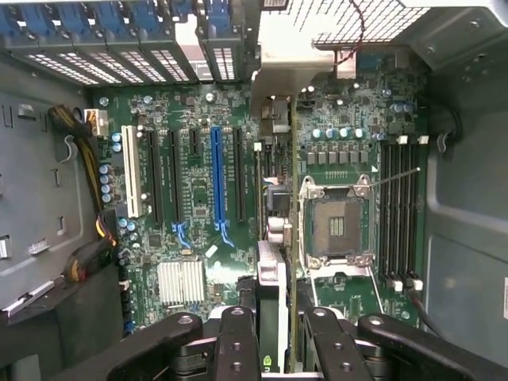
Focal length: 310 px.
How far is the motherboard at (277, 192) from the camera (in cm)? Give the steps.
Physical span ≈ 31.6 cm
Opposite edges: (103, 196), (424, 190)
Span in the image = √((424 − 103)² + (196 − 190)²) = 321 px
Distance from the camera = focal length × physical span ÷ span in the image = 310 × 31.6 ÷ 321 = 30.5 cm
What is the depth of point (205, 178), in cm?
30.6
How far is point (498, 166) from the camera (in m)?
0.222
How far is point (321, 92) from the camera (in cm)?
29.9
